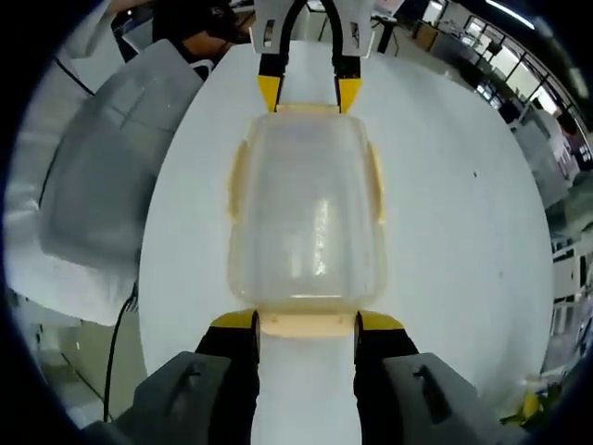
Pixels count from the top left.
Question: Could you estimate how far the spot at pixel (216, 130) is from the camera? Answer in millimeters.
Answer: 270 mm

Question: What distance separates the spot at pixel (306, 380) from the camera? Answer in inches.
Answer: 7 in

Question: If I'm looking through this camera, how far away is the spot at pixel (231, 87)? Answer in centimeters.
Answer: 31 cm

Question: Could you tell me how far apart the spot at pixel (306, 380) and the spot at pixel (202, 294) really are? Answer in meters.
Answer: 0.16 m

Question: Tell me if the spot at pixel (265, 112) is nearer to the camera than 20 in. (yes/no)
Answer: yes

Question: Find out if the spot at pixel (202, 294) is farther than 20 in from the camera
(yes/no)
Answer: no

